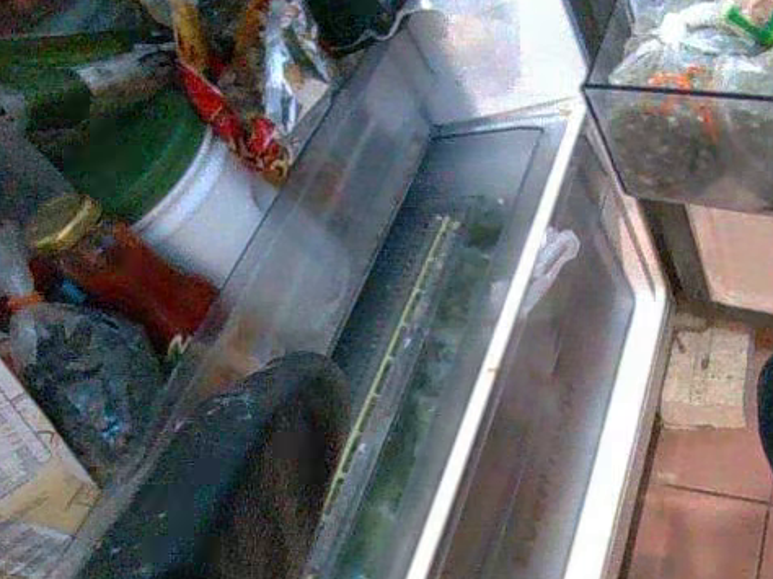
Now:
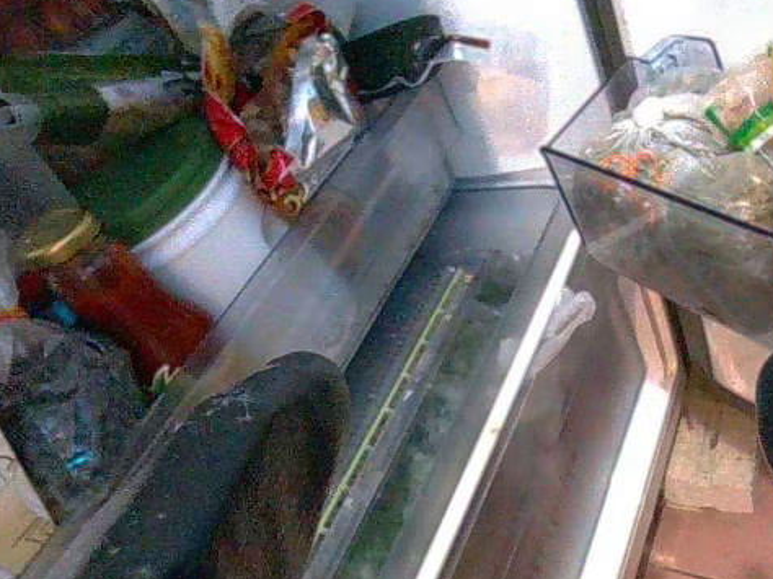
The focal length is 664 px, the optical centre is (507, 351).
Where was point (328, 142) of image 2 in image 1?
[307, 104]
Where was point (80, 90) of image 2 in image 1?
[60, 74]
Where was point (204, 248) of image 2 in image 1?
[200, 219]
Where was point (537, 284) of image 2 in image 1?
[522, 226]
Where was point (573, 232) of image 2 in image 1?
[555, 171]
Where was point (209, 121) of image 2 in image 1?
[189, 94]
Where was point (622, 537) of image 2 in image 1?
[622, 459]
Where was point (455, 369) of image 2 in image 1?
[451, 314]
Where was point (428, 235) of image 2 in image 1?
[412, 185]
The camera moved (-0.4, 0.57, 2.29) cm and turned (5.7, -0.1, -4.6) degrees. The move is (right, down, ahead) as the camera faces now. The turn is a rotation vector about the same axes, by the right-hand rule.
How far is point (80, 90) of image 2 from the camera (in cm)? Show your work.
Match in image 1: (60, 74)
Lens distortion: small
With the camera's turn undone = (60, 74) rotated by (-5.7, 0.1, 4.6) degrees = (99, 116)
Disparity in y = 116 - 90 = 26 px
Pixels from centre = 116 - 351 = -235 px
Depth = (focal length × move down - pixels from centre × move ahead) / disparity = (664 × 0.57 - (-235) × 2.29) / 26 = (378.48 - (-538.15)) / 26 = 916.63 / 26 = 35.3 cm
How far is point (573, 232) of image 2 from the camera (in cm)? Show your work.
Match in image 1: (555, 171)
Lens distortion: small
With the camera's turn undone = (555, 171) rotated by (-5.7, 0.1, 4.6) degrees = (567, 245)
Disparity in y = 245 - 232 = 13 px
Pixels from centre = 245 - 351 = -106 px
Depth = (focal length × move down - pixels from centre × move ahead) / disparity = (664 × 0.57 - (-106) × 2.29) / 13 = (378.48 - (-242.74)) / 13 = 621.22 / 13 = 47.8 cm
